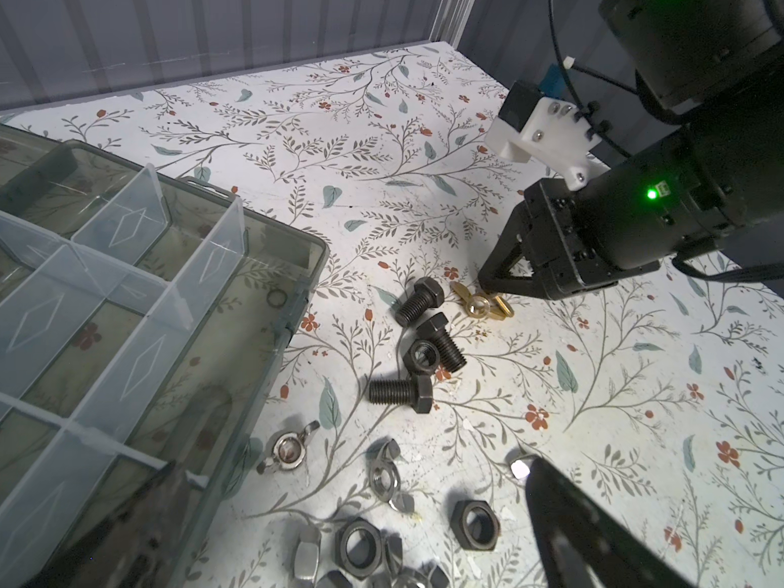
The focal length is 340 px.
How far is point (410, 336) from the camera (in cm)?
26.4
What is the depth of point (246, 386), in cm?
21.9
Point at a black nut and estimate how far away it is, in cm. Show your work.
Pixel: (479, 534)
Edges: (450, 525), (499, 525)
Size in the image = 499 − 450 = 49 px
Physical size ≈ 2.7 cm
Distance from the camera = focal length × physical size ÷ size in the image = 340 × 2.7 ÷ 49 = 18.7 cm
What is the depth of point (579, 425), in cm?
25.3
